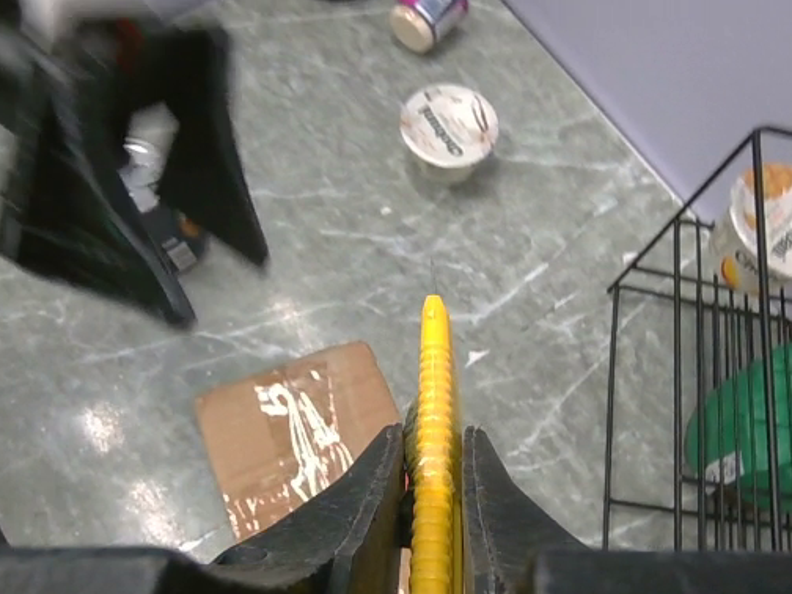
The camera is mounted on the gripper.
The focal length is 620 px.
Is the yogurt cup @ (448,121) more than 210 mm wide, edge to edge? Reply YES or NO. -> NO
